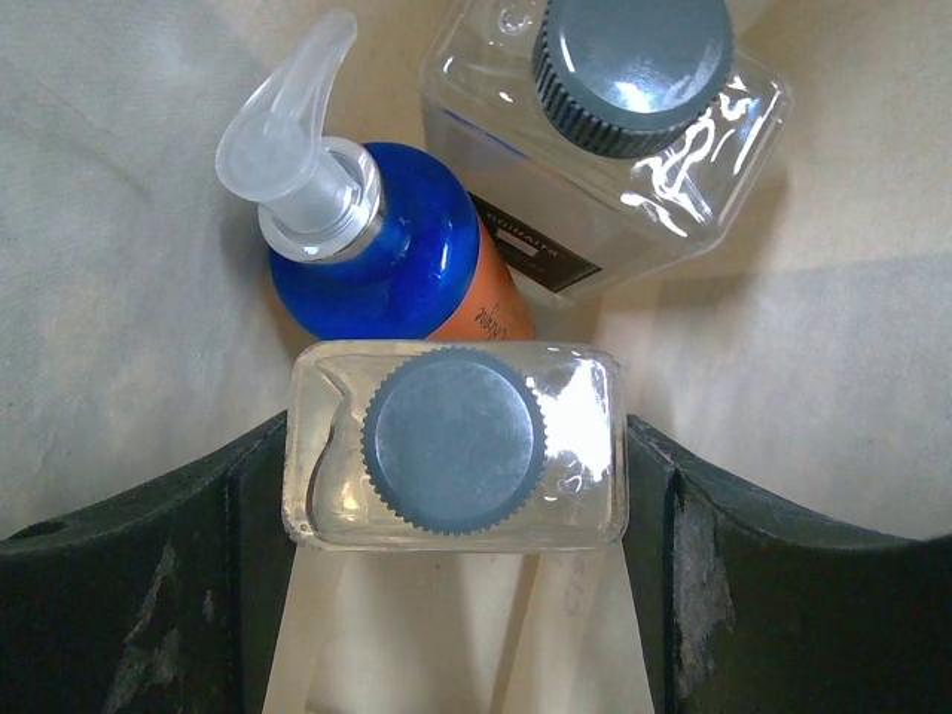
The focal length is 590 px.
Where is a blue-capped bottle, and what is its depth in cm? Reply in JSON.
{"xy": [384, 253], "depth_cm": 13.3}
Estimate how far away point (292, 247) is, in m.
0.121
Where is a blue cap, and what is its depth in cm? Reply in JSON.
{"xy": [454, 427], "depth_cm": 9.6}
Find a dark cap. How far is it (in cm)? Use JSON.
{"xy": [626, 70], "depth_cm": 10.3}
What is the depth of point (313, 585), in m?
0.280
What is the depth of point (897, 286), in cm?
12.2
